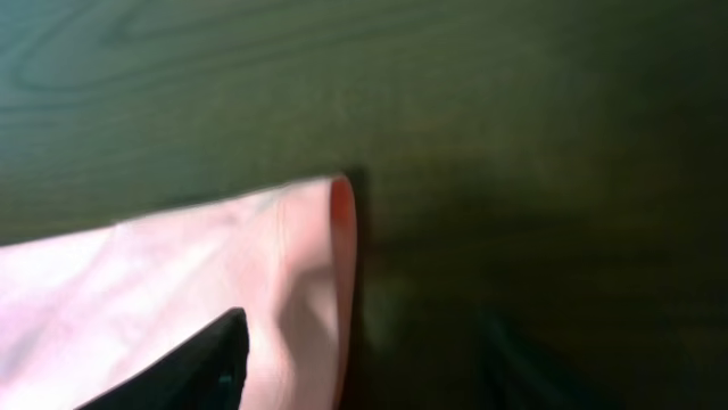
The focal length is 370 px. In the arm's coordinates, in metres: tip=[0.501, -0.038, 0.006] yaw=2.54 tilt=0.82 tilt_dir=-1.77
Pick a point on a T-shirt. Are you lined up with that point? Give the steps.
T-shirt: pixel (171, 262)
Where the gripper would land, going straight down: (380, 337)
Error right in the picture ≈ -0.077 m
Error up in the picture ≈ 0.024 m
Picture right, in the arm's axes = (cos(yaw), sin(yaw)) = (cos(2.54), sin(2.54)) = (-0.824, 0.566)
Picture up, in the arm's axes = (-sin(yaw), cos(yaw)) = (-0.566, -0.824)
Move = error right × picture right + error up × picture up = -0.077 × (-0.824, 0.566) + 0.024 × (-0.566, -0.824) = (0.050, -0.063) m
Target = tip + move = (0.501, -0.038) + (0.050, -0.063) = (0.551, -0.101) m
Length of the move = √(0.050² + (-0.063)²) = 0.080 m
Lined up (within 0.02 m)? 0.080 ≥ 0.02, so no
